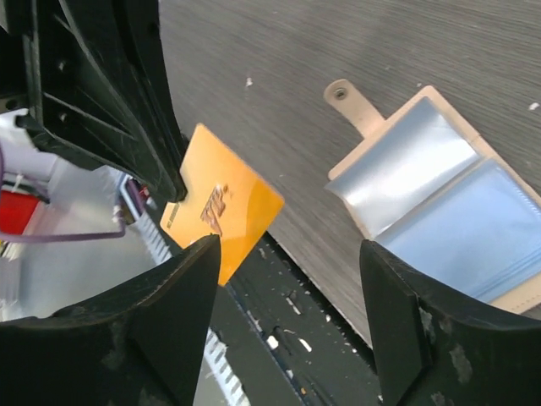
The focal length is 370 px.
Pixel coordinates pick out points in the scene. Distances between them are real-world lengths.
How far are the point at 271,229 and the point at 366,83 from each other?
15.1cm

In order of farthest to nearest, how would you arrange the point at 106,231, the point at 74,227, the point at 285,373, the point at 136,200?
1. the point at 74,227
2. the point at 106,231
3. the point at 136,200
4. the point at 285,373

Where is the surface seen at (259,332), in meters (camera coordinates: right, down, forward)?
(-0.009, 0.112, 0.316)

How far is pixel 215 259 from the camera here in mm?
149

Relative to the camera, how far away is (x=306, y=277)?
0.302m

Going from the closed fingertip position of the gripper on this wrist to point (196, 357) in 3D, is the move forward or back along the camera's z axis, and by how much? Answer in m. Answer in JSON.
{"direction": "back", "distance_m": 0.030}

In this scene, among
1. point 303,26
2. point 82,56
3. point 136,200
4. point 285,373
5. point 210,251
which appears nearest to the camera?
point 210,251

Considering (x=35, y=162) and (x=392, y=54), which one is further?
(x=35, y=162)

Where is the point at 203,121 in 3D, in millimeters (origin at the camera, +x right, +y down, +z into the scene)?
(-80, -98, 447)

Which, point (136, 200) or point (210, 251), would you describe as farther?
point (136, 200)

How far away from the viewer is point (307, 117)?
0.338m

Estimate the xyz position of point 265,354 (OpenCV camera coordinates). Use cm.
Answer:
(-0.3, 12.8, 30.7)

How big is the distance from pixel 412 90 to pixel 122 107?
0.207 metres

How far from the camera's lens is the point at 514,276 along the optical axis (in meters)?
0.199

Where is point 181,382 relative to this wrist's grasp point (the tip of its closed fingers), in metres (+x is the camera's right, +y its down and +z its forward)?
(-0.032, 0.033, -0.046)

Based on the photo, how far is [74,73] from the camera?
18.1 centimetres

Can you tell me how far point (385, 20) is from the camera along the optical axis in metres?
0.304

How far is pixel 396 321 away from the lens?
0.094m

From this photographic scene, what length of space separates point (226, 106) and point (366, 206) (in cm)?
22.9

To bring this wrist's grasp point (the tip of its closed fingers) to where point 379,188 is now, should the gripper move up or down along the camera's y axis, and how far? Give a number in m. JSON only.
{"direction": "up", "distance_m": 0.028}

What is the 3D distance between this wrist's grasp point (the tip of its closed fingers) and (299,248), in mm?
164

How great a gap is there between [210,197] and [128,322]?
0.114m

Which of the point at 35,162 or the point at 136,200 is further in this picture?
the point at 35,162

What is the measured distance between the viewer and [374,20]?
311 millimetres

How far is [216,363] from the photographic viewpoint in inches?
13.40

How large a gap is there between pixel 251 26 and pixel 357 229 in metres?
0.283

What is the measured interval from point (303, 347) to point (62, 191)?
1.902 ft
